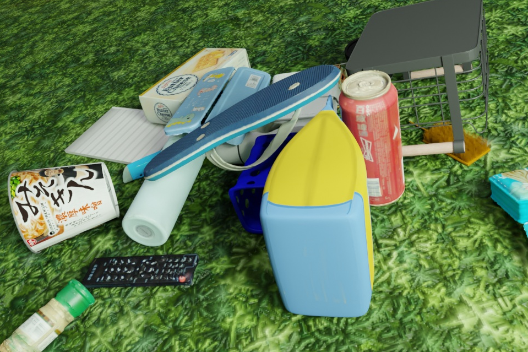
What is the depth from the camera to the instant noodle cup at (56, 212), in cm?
73.6
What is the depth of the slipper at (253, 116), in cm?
65.8
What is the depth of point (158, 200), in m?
0.713
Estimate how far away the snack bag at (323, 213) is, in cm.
56.6
